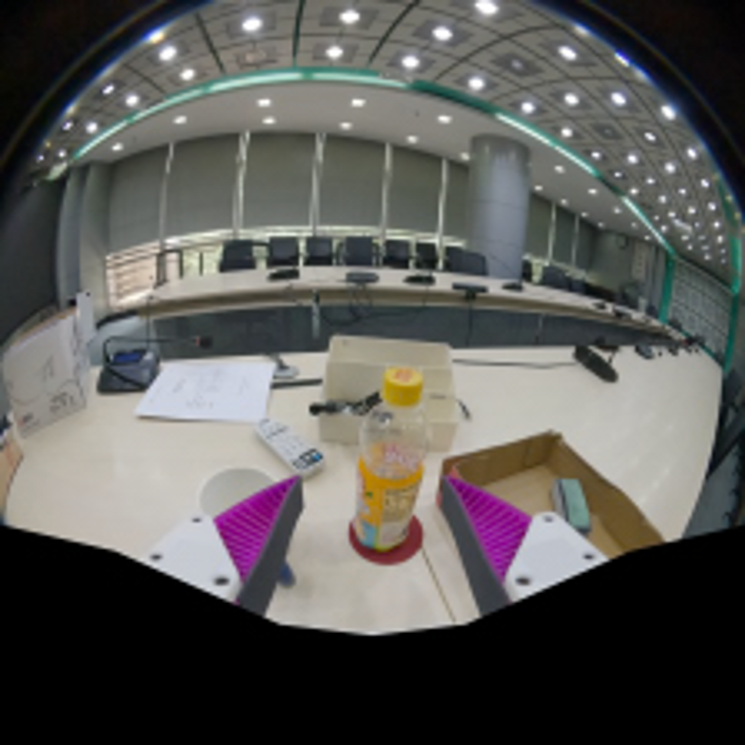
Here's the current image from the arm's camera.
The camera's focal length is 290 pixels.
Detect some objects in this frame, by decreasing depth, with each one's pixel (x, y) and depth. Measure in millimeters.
black office chair: [427, 257], 5548 mm
black office chair: [397, 251], 5155 mm
black office chair: [357, 251], 4561 mm
black office chair: [320, 247], 4526 mm
black office chair: [284, 251], 4294 mm
black office chair: [237, 254], 3758 mm
black office chair: [577, 284], 3465 mm
black office chair: [550, 274], 3242 mm
black office chair: [470, 261], 3160 mm
white paper sheet: [184, 390], 522 mm
beige box: [354, 364], 491 mm
white remote control: [291, 447], 401 mm
open cardboard box: [523, 473], 398 mm
green eraser: [570, 497], 307 mm
red round coaster: [414, 540], 298 mm
plastic bottle: [394, 430], 216 mm

